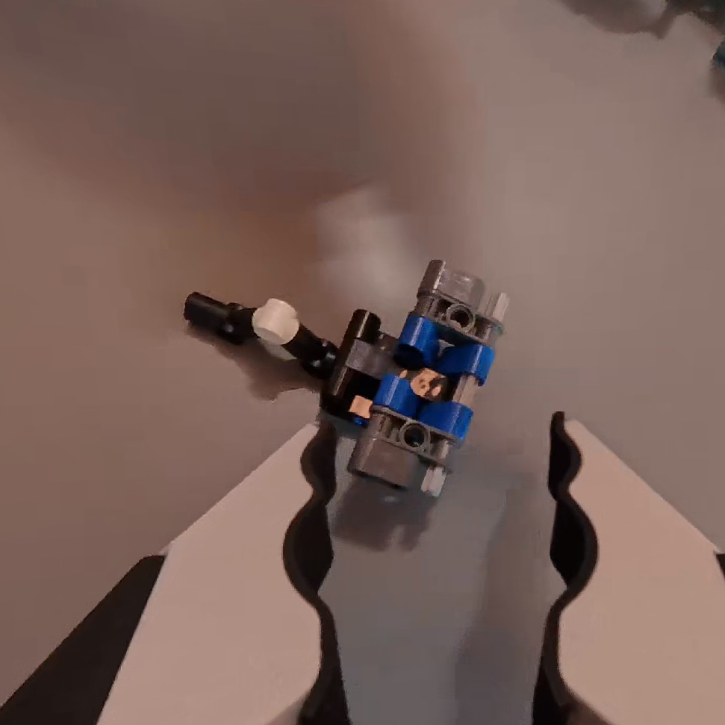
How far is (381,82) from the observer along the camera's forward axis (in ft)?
0.66

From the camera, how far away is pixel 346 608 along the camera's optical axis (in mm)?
141

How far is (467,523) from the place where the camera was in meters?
0.15

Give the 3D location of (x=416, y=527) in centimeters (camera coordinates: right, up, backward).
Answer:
(1.4, -4.4, -15.0)

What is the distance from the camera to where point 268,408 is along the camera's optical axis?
0.524 ft

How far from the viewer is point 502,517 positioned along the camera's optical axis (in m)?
0.15

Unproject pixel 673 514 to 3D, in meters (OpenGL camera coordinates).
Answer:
(0.052, -0.026, -0.091)

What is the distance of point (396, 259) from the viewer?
0.18 m

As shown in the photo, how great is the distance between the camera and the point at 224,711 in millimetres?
64

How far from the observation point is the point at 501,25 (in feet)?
0.70

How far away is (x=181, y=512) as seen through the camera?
0.486 feet
